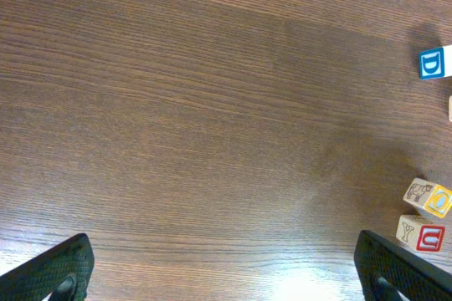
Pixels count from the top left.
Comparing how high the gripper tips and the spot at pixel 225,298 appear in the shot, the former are higher.
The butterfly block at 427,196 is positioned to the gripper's right.
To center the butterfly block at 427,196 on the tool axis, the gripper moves 0.219 meters to the right and 0.101 meters down.
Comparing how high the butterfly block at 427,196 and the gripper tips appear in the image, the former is higher.
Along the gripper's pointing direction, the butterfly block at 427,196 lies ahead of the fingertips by 0.171 meters.
